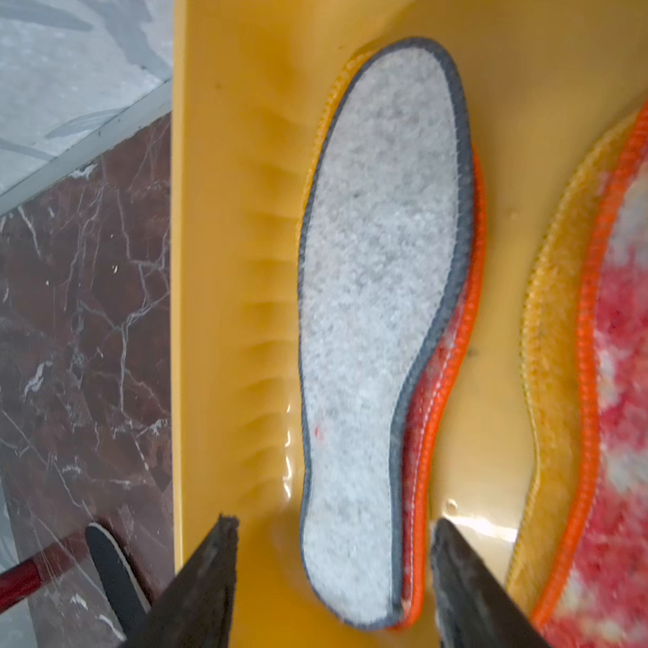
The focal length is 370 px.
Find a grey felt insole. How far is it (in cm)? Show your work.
Pixel: (386, 225)
Edge pixels: (335, 613), (413, 39)
Size in pixels = sqrt((413 - 335)^2 + (613 - 39)^2) = 579 px
True size: about 25.7 cm
Depth = focal length * true size / size in pixels = 370 * 25.7 / 579 = 16.4 cm
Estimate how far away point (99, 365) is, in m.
0.361
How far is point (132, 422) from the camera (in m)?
0.342
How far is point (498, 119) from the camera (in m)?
0.143
